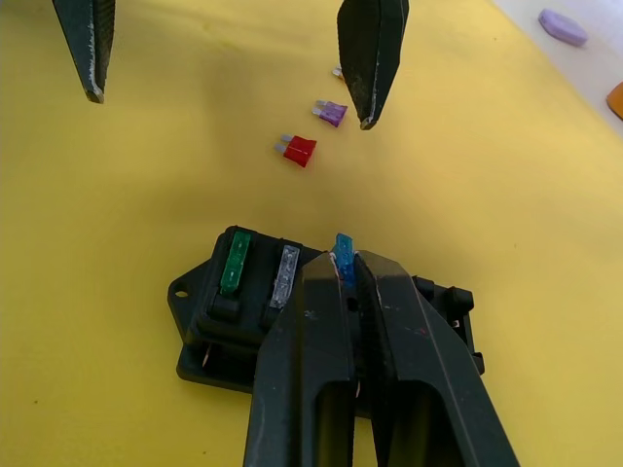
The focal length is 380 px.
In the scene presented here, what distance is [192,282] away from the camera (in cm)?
13.4

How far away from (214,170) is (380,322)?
130 mm

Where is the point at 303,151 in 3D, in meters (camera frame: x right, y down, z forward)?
(-0.004, -0.041, 0.196)

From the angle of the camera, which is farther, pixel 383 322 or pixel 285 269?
pixel 285 269

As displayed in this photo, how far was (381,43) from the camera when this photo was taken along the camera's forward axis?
0.114 m

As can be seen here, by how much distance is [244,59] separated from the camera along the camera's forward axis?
0.758 ft

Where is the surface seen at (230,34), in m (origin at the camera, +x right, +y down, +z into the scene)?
(-0.052, -0.126, 0.241)

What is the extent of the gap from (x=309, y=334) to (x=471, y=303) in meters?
0.105

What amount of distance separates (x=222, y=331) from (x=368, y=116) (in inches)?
3.16

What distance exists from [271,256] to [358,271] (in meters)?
0.045

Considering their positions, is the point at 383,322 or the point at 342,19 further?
the point at 342,19

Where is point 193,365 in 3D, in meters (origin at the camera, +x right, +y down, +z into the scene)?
(-0.038, 0.043, 0.123)

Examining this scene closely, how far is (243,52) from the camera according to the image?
0.235m

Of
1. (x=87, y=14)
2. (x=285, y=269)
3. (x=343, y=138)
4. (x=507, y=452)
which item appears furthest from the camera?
(x=343, y=138)

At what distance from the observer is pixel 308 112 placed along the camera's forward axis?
223mm

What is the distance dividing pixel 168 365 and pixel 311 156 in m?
0.125

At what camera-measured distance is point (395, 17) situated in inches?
4.47

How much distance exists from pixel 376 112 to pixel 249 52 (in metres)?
0.153

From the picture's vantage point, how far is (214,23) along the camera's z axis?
0.242 meters

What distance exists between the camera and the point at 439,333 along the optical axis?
66 millimetres

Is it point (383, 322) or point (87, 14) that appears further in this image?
point (87, 14)

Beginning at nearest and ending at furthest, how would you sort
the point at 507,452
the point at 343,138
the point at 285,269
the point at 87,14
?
the point at 507,452 < the point at 87,14 < the point at 285,269 < the point at 343,138

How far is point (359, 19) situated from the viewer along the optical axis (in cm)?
12.8
